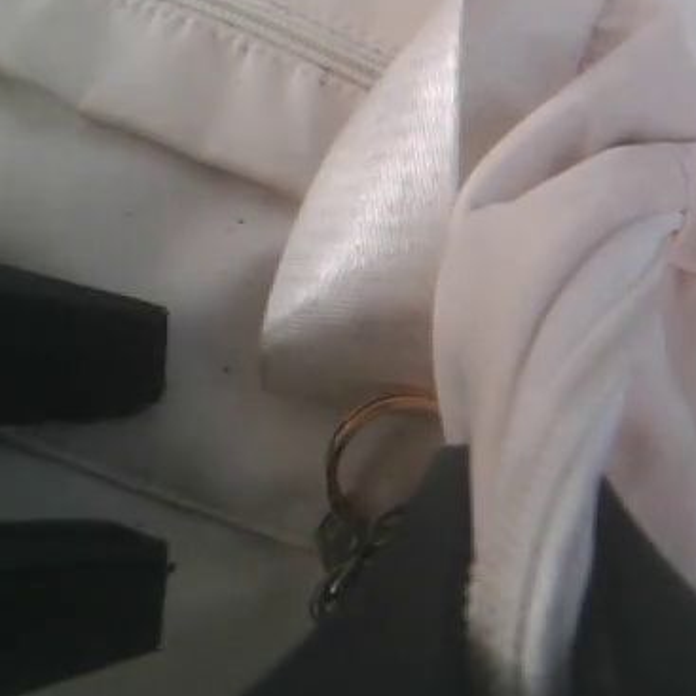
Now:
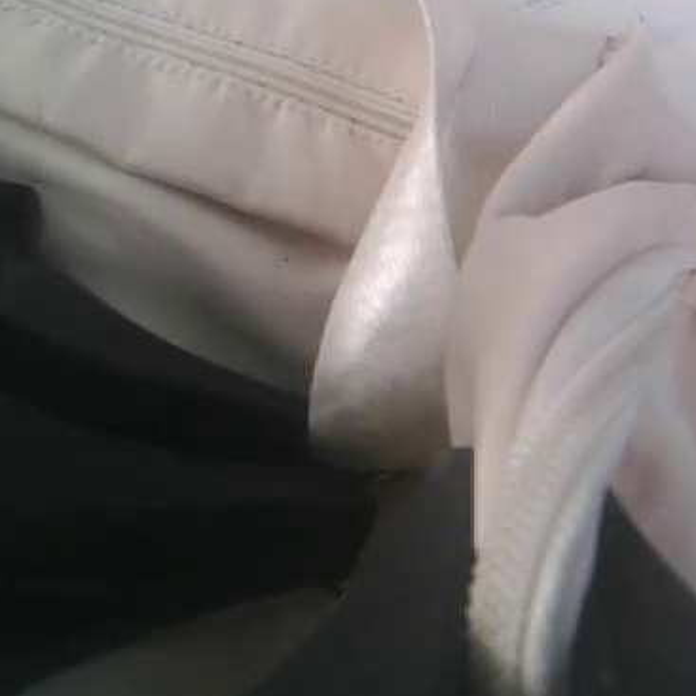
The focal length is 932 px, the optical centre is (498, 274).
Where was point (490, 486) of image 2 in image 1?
moved
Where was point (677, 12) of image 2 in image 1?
out of view
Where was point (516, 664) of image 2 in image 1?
moved
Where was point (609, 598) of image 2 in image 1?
on the gripper
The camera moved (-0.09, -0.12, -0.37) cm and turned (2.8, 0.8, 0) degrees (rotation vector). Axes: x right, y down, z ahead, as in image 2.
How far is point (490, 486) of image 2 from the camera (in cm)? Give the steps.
Match in image 1: it moved, so can't triangulate
Estimated depth: about 10.5 cm
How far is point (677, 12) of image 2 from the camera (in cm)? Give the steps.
Match in image 1: out of view, so can't triangulate
Estimated depth: about 31.2 cm
